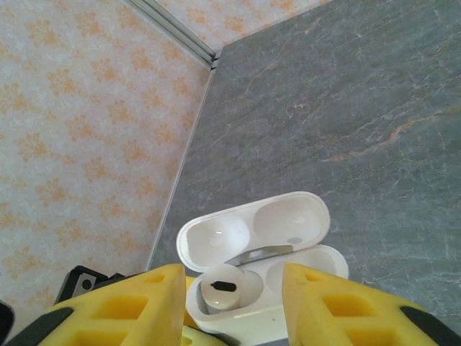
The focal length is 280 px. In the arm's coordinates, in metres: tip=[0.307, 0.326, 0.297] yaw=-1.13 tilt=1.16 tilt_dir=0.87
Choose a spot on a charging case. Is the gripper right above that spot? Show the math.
Charging case: at (293, 219)
Where the gripper would land: (250, 279)
Error right in the image ≈ 0.011 m
Error up in the image ≈ 0.024 m
Image right, in the arm's axes = (cos(yaw), sin(yaw)) = (cos(-1.13), sin(-1.13)) = (0.427, -0.904)
Image up, in the arm's axes = (-sin(yaw), cos(yaw)) = (0.904, 0.427)
Move = error right * image right + error up * image up = 0.011 * (0.427, -0.904) + 0.024 * (0.904, 0.427) = (0.026, 0.000) m
New position = tip + move = (0.307, 0.326) + (0.026, 0.000) = (0.333, 0.326) m
Distance to move = sqrt(0.026^2 + 0.000^2) = 0.026 m
Lined up (within 0.02 m)? 0.026 >= 0.02, so no
